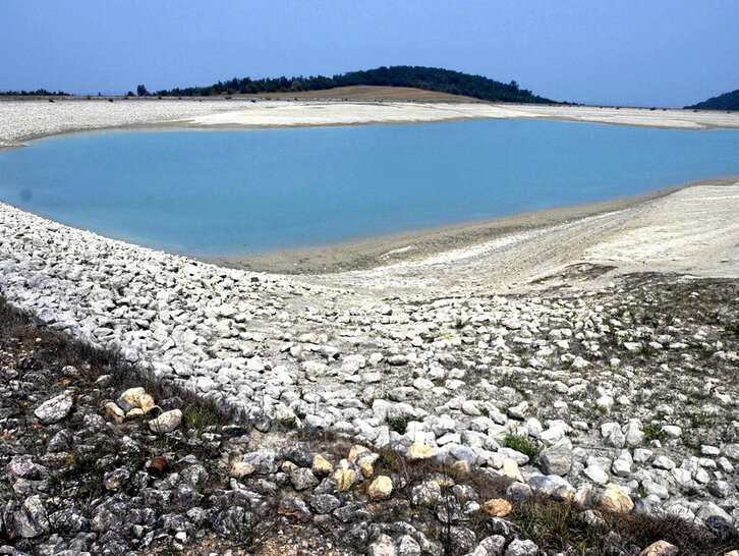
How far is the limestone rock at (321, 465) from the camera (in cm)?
416.4
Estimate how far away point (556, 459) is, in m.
4.816
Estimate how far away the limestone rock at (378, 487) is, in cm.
396.1
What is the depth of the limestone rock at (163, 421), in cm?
438.7
